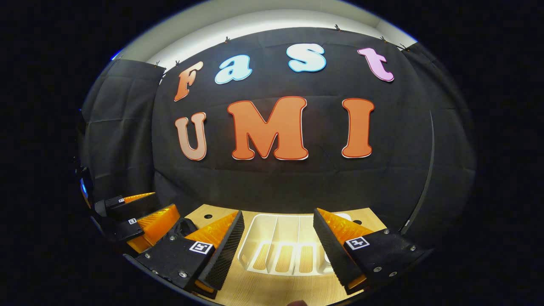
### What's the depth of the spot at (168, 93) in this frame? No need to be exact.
68 cm

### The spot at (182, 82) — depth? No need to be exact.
65 cm

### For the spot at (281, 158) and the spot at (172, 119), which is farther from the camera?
the spot at (172, 119)

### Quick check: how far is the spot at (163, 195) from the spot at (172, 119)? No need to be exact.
71 cm

